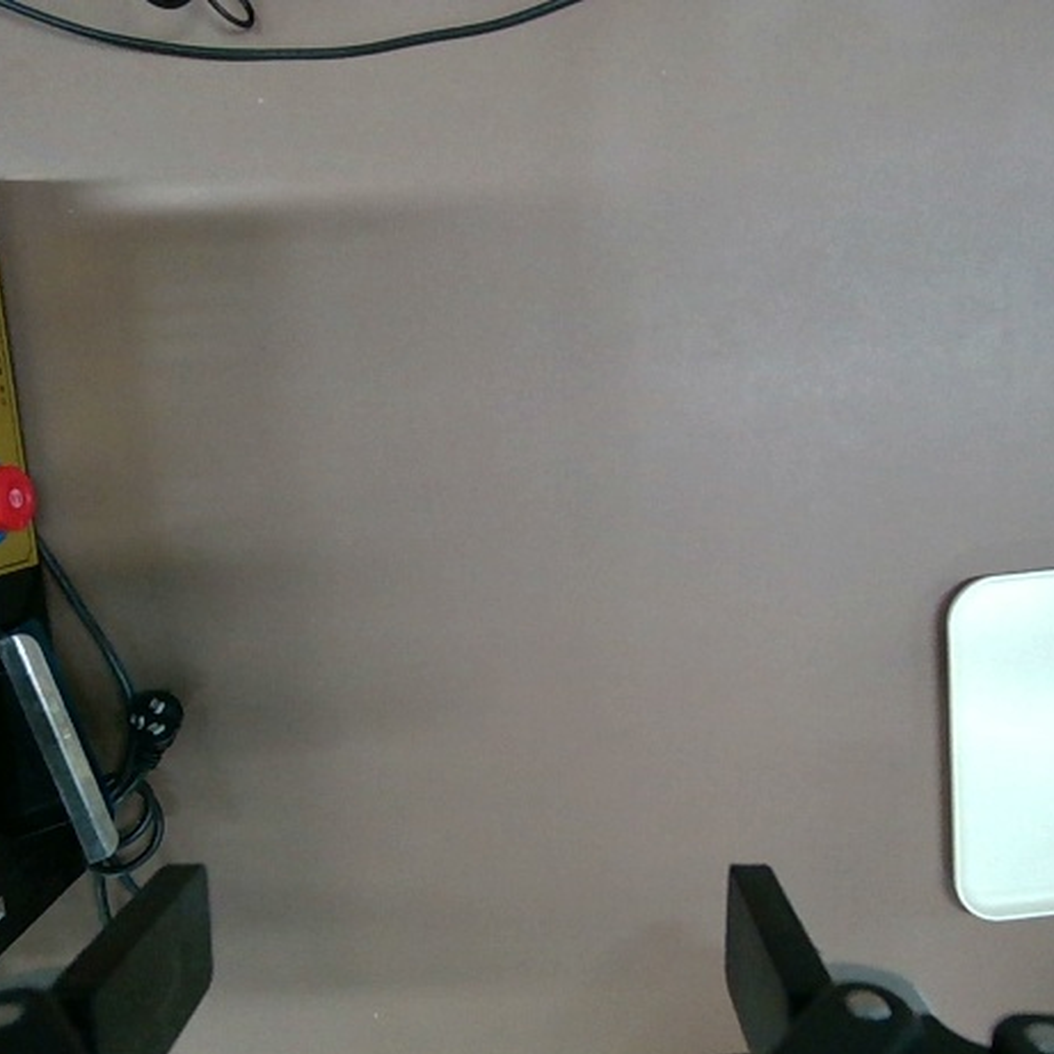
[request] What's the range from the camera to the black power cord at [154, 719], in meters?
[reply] Estimated at 0.578 m.
